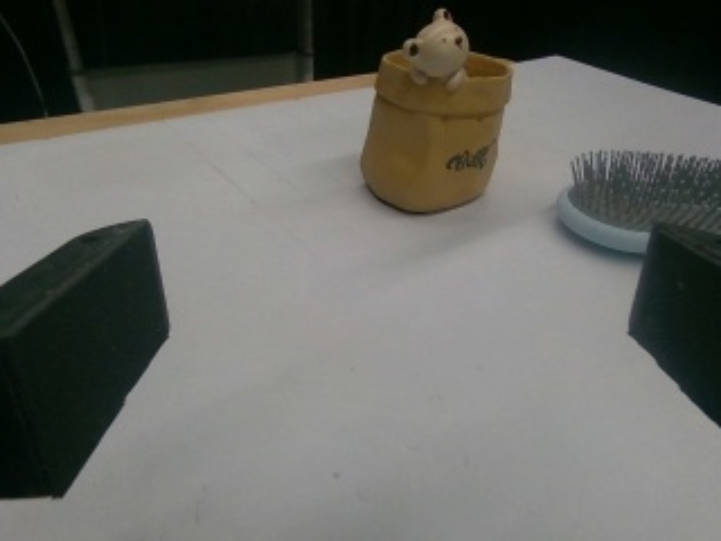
- How far does the surface at (154,506) lie from the point of view of this shot?
- 143 mm.
- Figure out whether the pot or the surface at (704,386) is nearer the camera.
- The surface at (704,386).
- Which is further off, the brush or the surface at (706,506)?
- The brush.
